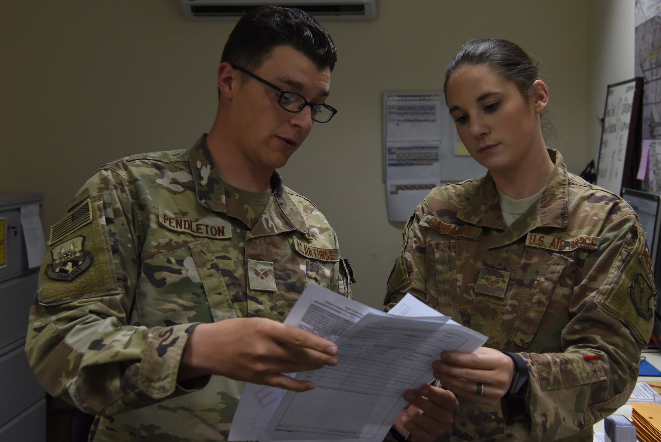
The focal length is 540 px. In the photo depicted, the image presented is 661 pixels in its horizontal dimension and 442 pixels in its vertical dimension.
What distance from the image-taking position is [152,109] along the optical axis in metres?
3.05

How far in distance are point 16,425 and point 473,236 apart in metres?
2.27

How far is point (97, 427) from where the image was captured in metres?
1.11

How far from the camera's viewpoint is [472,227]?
1.37 m

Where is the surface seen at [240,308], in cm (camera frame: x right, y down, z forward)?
(-20, 19, 117)

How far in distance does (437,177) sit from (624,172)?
104cm

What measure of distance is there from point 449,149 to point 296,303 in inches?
98.9

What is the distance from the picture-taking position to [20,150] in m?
3.06

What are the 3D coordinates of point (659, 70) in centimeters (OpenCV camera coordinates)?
(122, -56, 199)

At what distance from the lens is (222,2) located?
9.39 ft

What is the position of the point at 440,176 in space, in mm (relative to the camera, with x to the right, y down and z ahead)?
(627, -256, 3070)

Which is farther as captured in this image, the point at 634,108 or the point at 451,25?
the point at 451,25

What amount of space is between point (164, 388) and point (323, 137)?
2.40m

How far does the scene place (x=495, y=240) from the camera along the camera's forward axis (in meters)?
1.33

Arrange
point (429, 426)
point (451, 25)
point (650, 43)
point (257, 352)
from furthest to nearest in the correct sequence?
point (451, 25)
point (650, 43)
point (429, 426)
point (257, 352)

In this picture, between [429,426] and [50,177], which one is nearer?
[429,426]

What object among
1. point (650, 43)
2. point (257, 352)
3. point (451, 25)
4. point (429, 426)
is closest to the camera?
point (257, 352)

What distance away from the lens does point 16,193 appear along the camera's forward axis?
9.02 ft

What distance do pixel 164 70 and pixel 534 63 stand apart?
89.0 inches

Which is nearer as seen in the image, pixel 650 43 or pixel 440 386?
pixel 440 386

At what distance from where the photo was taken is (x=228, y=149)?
1.29 meters

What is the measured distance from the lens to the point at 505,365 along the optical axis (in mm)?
993

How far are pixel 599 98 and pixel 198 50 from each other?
2.18 meters
